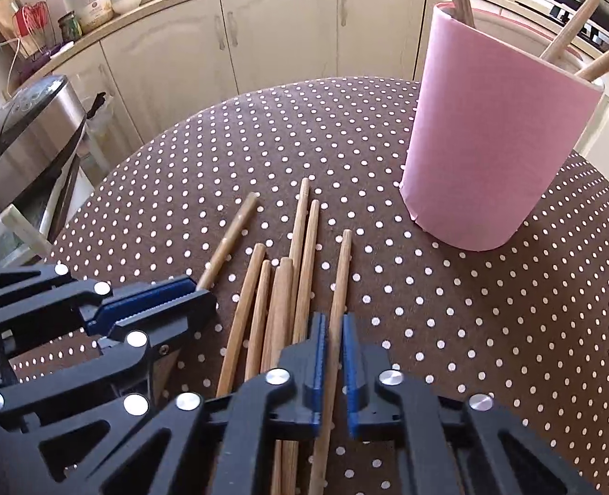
Question: Need the farther of point (307,414) and point (213,371) from the camera.
Answer: point (213,371)

Question: please estimate depth for point (106,171)
Report lengths in mm. Roughly is fine. Leave out the unit.
Answer: 719

Question: How far away does point (254,372) sit from the point where this was shot? Report lengths in mm. Roughly is fine. Leave out the unit.
Answer: 114

Question: Determine whether point (343,236) is positioned farther from the camera than point (484,77). Write 1 for yes and 0 for no.
Answer: 1

